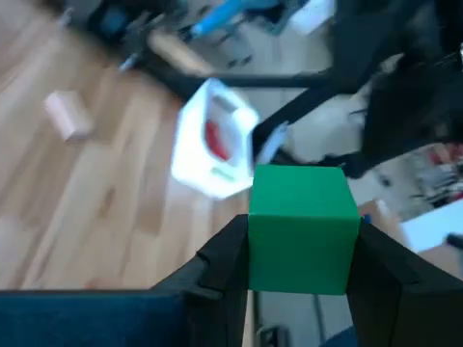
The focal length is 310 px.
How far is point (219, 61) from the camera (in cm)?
229.5
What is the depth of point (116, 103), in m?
0.50
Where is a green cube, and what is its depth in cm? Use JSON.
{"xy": [304, 212], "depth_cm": 8.5}
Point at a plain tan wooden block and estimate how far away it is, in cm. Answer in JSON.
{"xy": [66, 109], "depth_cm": 40.6}
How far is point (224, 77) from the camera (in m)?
0.62
